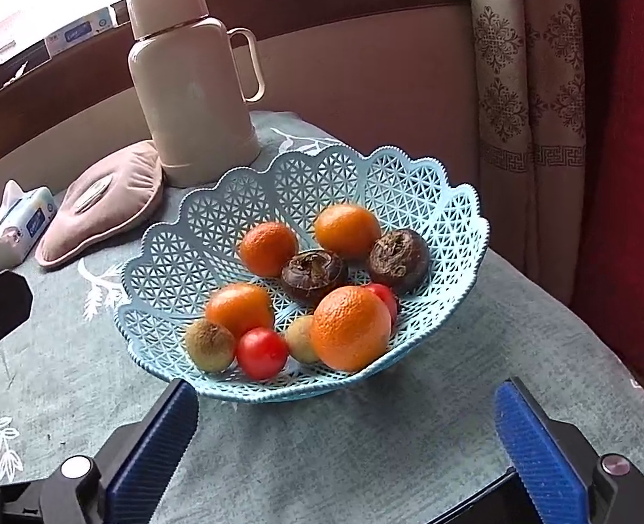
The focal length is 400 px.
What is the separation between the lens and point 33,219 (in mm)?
446

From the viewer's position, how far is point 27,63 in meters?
0.520

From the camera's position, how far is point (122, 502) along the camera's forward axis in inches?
2.54

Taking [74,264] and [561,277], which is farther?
[561,277]

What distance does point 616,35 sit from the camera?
607 mm

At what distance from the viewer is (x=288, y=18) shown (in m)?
0.640

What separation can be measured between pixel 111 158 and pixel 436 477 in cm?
51.5

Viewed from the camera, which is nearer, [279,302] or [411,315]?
[411,315]

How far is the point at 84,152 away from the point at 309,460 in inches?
26.59

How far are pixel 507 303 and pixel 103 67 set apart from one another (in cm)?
69.2

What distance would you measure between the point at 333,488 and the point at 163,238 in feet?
0.653

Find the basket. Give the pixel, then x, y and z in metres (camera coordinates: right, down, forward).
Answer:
(190, 263), at (-0.094, 0.001, 0.277)

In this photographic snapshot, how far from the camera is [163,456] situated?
0.086 m

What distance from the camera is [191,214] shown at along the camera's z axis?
0.946 feet

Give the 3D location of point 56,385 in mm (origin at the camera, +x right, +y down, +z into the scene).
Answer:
(-199, 89, 241)

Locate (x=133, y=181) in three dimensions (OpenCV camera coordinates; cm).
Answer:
(-20.7, -8.9, 40.2)

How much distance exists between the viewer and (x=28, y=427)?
0.699 feet

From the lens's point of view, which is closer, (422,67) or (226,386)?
(226,386)
